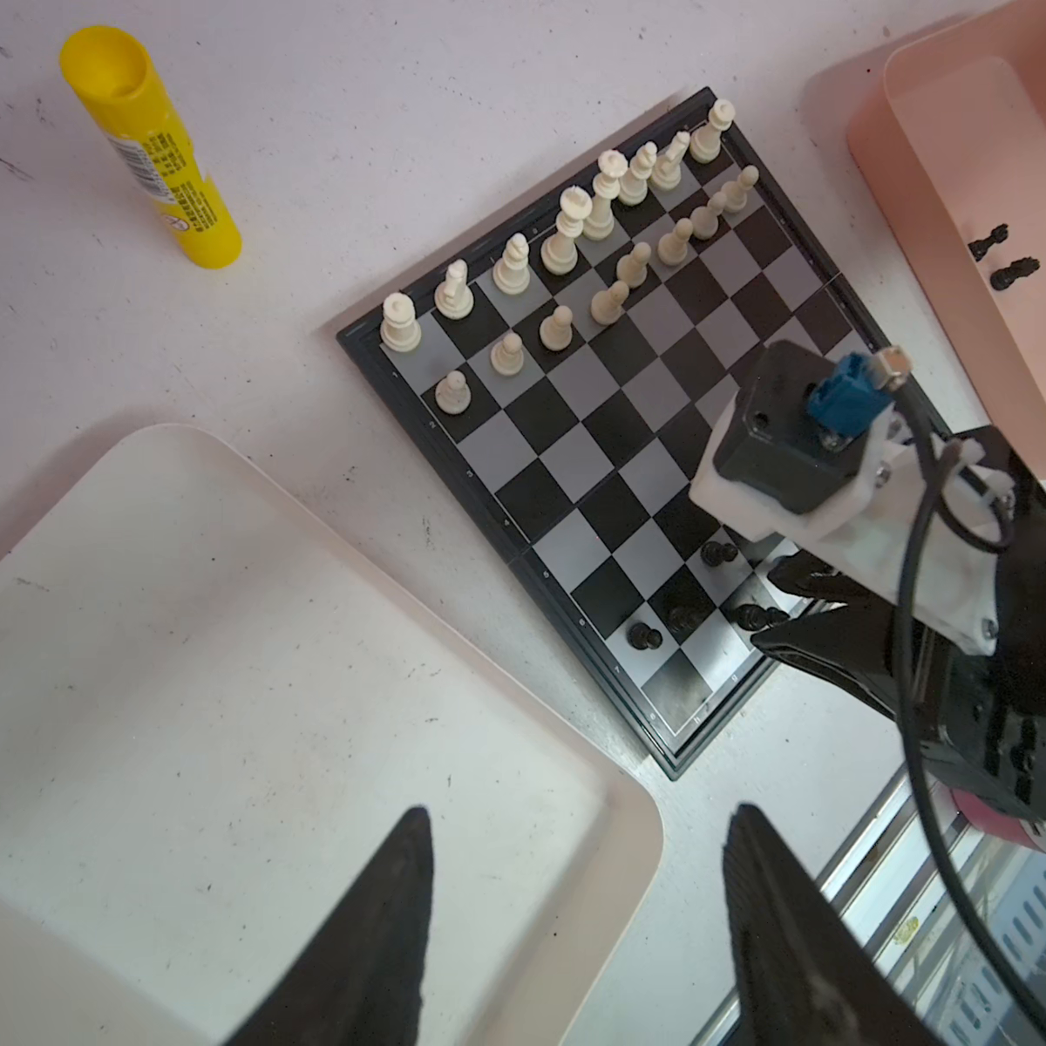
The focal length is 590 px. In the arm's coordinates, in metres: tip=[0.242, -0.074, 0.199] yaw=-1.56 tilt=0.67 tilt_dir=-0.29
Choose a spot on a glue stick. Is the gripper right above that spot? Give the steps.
Glue stick: at (159, 153)
Where the gripper would land: (477, 701)
Error right in the image ≈ -0.122 m
Error up in the image ≈ 0.188 m
Image right, in the arm's axes = (cos(yaw), sin(yaw)) = (cos(-1.56), sin(-1.56)) = (0.011, -1.000)
Image up, in the arm's axes = (-sin(yaw), cos(yaw)) = (1.000, 0.011)
Move = error right × image right + error up × image up = -0.122 × (0.011, -1.000) + 0.188 × (1.000, 0.011) = (0.187, 0.124) m
Target = tip + move = (0.242, -0.074) + (0.187, 0.124) = (0.429, 0.050) m
Distance to move = √(0.187² + 0.124²) = 0.224 m
Lined up (within 0.02 m)? 0.224 ≥ 0.02, so no
